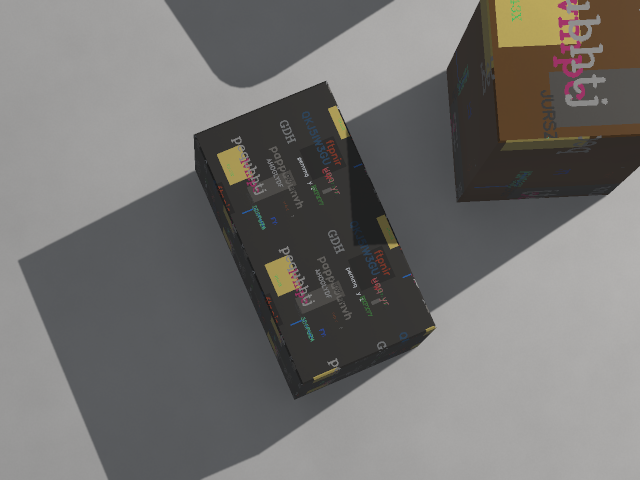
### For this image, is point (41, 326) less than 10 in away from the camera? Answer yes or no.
No

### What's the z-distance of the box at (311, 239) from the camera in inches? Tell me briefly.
Depth: 31.8 in.

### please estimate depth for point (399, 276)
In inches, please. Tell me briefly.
Its depth is about 31.7 in.

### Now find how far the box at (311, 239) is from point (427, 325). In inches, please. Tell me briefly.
Roughly 2.5 in in a straight line.

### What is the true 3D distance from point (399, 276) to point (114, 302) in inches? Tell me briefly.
Best guess: 6.0 in.

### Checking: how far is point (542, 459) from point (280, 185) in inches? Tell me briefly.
Roughly 7.5 in in a straight line.

